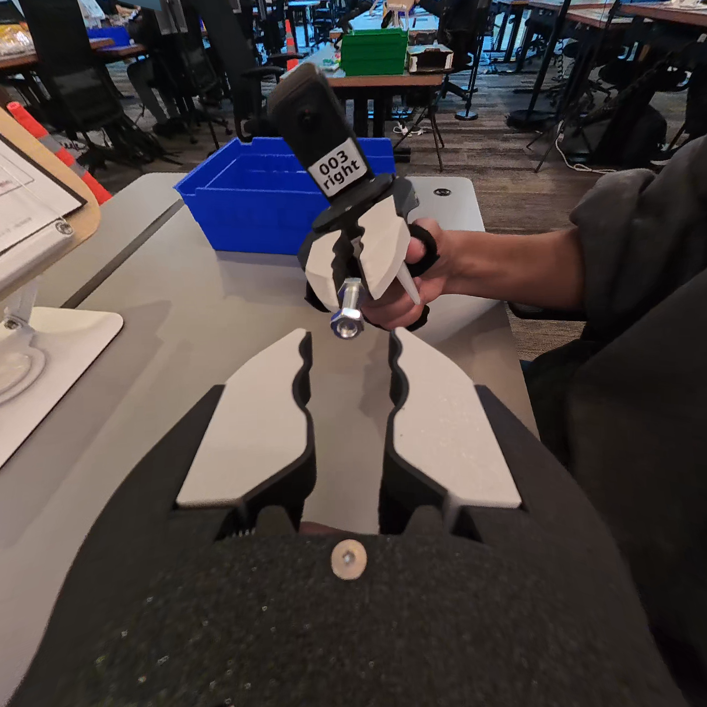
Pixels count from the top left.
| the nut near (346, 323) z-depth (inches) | 5.2 |
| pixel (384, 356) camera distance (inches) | 13.3 |
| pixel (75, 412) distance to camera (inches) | 12.0 |
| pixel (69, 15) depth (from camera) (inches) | 72.7 |
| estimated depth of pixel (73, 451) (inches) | 11.0 |
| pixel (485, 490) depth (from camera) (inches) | 2.5 |
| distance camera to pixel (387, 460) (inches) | 2.8 |
